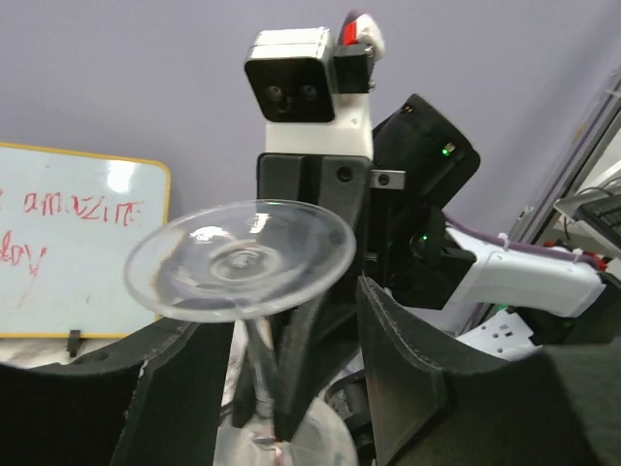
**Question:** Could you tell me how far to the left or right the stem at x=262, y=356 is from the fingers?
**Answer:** Left 0.012 metres

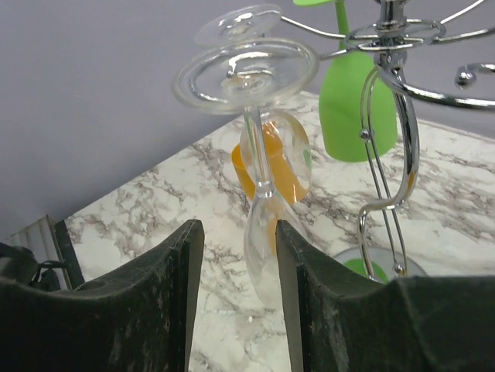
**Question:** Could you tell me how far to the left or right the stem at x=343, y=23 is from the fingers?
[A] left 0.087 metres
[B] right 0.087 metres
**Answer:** B

